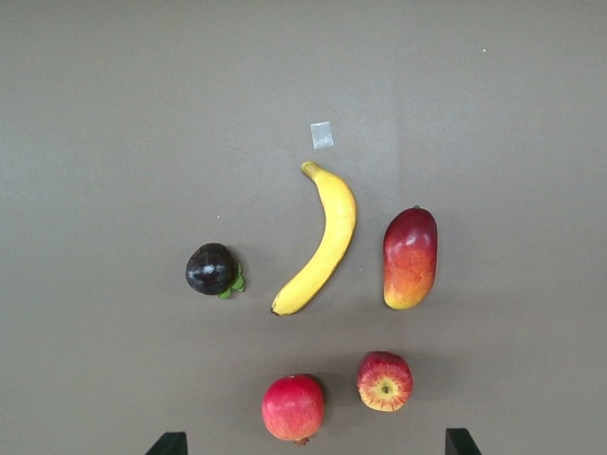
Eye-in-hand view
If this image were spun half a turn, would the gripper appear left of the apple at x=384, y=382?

No.

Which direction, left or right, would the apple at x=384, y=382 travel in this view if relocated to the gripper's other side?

Left.

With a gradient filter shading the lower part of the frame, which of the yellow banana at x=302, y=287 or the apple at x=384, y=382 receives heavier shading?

The apple.

